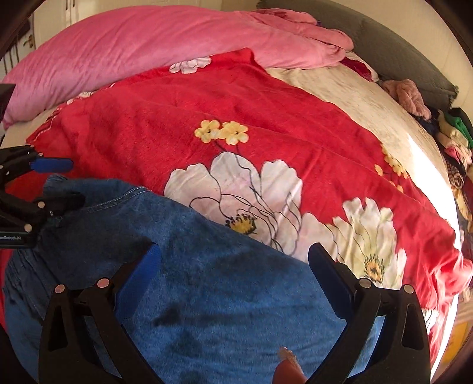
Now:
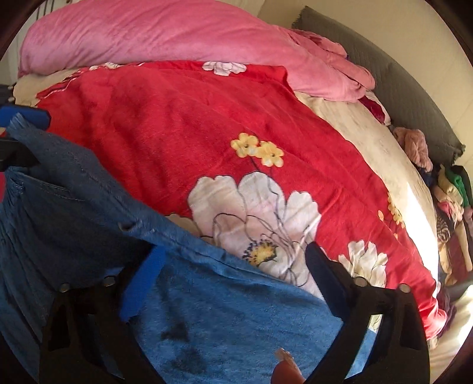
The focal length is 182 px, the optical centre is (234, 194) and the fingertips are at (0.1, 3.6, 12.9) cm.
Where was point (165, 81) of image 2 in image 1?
[134, 94]
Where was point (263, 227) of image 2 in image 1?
[240, 202]
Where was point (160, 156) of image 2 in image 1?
[136, 162]
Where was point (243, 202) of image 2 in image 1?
[216, 183]
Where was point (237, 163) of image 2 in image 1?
[204, 149]
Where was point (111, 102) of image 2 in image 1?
[90, 127]
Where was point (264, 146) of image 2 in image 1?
[227, 127]
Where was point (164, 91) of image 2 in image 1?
[132, 104]
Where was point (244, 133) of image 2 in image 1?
[205, 121]
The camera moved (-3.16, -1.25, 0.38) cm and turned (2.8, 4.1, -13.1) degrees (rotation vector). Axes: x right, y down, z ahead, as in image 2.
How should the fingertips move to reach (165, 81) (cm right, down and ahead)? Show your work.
Match in image 1: (134, 94)
Lens distortion: too large to triangulate
Depth ≈ 19.3 cm
Right of the camera ≈ -9.1 cm
Down from the camera ≈ -14.9 cm
Offset = (right, down, depth) − fingertips = (-9.1, -14.9, 19.3) − (0.1, 3.6, 12.9) = (-9.2, -18.5, 6.4) cm
Between the fingers? no
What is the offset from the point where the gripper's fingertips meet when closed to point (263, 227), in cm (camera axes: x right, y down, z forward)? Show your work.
Match in image 1: (240, 202)
Lens distortion: small
With the camera's turn undone = (240, 202) rotated by (-2.8, -4.1, 13.1) degrees = (224, 211)
Disparity in x = 224 − 263 = -39 px
Pixels from centre = 224 − 234 = -10 px
Depth = (focal length × move right − pixels from centre × move ahead) / disparity = (182 × (-3.16) − (-10) × 0.38) / (-39) = (-575.12 − (-3.8)) / (-39) = -571.32 / (-39) = 14.6 cm
Right of the camera = (x − centre x) × depth / focal length = (263 − 234) × 14.6 / 182 = 2.3 cm
Down from the camera = (y − centre y) × depth / focal length = (227 − 194) × 14.6 / 182 = 2.6 cm
Offset = (right, down, depth) − fingertips = (2.3, 2.6, 14.6) − (0.1, 3.6, 12.9) = (2.2, -1.0, 1.7) cm
Between the fingers? no
